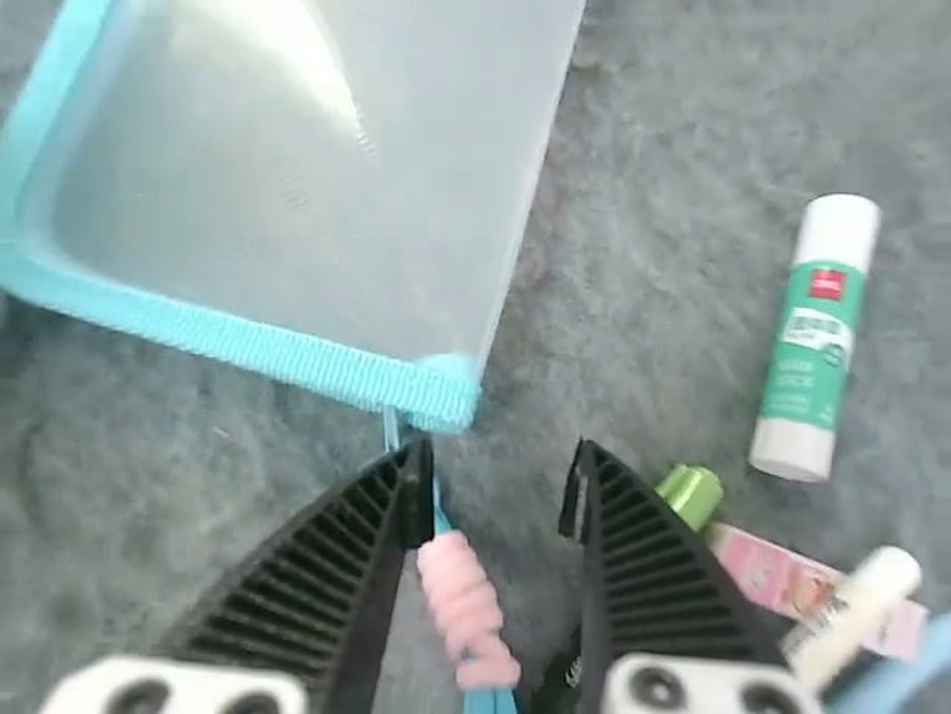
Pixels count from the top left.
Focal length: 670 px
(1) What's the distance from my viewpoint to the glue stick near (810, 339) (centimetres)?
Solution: 18.4 cm.
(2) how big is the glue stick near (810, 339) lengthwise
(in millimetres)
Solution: 83 mm.
